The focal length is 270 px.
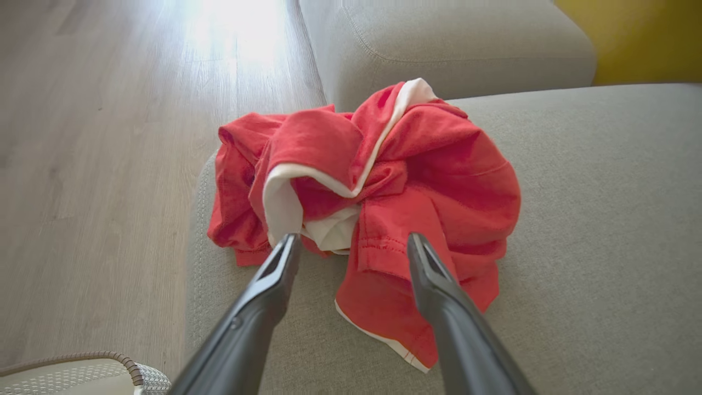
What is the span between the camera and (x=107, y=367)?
383 millimetres

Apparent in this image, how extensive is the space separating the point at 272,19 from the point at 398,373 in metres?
1.480

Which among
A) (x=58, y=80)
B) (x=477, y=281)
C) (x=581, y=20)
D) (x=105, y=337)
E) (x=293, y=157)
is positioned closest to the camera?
(x=293, y=157)

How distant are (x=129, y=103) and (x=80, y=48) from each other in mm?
495

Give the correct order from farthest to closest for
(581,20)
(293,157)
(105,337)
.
(581,20)
(105,337)
(293,157)

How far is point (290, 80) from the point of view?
1009 millimetres

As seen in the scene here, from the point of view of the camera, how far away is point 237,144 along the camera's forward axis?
0.704 ft

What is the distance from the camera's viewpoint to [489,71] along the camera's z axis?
52.1 centimetres

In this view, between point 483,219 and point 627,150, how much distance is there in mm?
347

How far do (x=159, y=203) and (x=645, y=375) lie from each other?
34.71 inches

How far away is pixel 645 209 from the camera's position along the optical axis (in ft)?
1.026

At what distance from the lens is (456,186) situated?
204 millimetres

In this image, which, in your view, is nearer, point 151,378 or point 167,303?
point 151,378

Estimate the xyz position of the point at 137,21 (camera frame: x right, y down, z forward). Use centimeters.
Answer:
(-95.3, -79.6, 119.4)

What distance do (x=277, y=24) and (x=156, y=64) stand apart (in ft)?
1.761

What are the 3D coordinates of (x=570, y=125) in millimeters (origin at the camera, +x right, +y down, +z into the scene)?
(322, -105, 393)

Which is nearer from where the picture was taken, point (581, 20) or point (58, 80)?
point (581, 20)

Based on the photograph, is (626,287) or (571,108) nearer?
(626,287)

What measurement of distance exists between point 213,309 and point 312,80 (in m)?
0.937

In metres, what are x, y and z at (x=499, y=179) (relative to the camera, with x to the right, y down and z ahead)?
(0.104, -0.013, 0.190)

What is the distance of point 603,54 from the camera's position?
0.579 meters

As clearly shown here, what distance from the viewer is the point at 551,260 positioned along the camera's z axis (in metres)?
0.265

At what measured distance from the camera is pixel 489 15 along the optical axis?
58.6 cm
